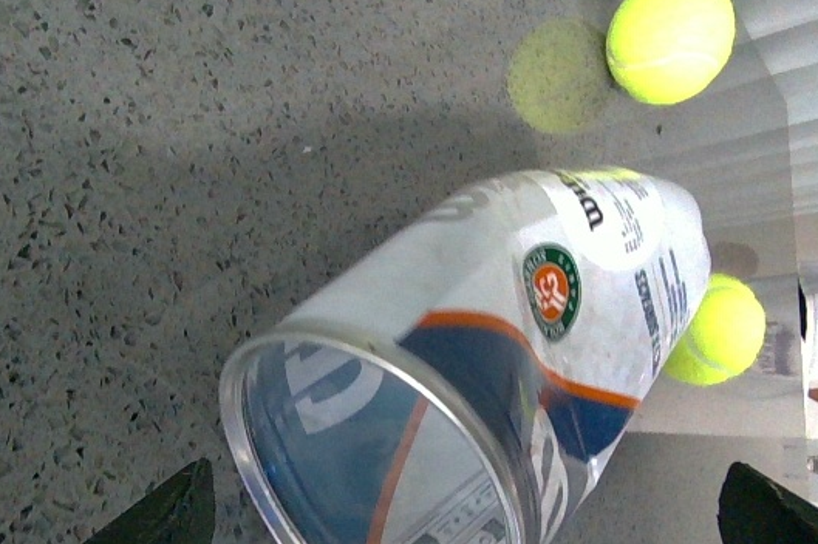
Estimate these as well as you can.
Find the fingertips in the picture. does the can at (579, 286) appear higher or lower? Higher.
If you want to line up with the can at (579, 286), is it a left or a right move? right
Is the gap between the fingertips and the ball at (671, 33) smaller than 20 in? Yes.
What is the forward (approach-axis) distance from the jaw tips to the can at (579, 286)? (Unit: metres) 0.071
